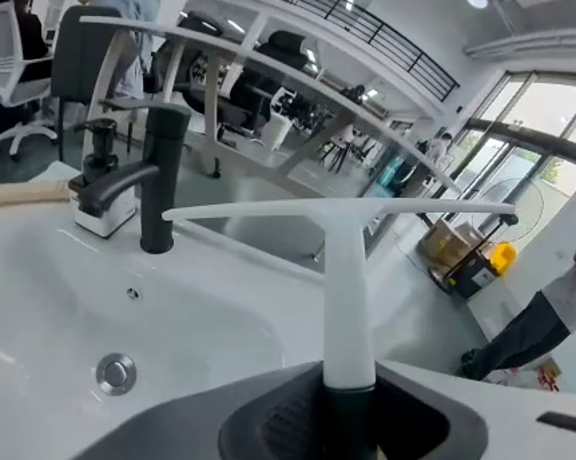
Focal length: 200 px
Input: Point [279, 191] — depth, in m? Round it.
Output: 1.67 m
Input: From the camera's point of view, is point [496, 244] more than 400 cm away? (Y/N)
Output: N
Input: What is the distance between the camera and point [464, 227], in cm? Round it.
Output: 213 cm
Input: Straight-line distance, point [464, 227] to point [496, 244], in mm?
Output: 519 mm
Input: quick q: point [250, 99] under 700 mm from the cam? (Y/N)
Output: N
